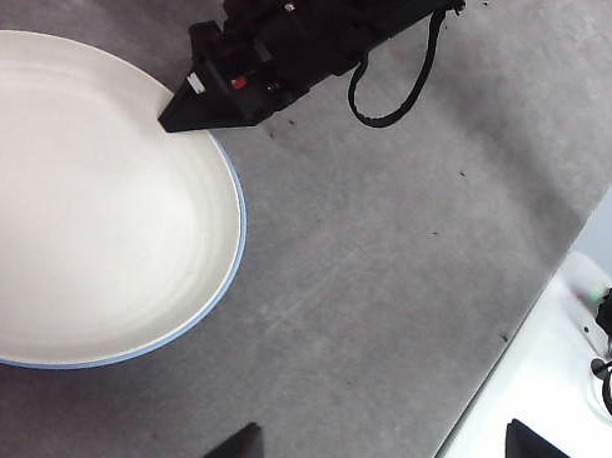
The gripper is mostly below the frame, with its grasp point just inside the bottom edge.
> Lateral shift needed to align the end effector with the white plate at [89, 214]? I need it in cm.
17.0 left
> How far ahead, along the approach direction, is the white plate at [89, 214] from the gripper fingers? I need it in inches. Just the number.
8.5
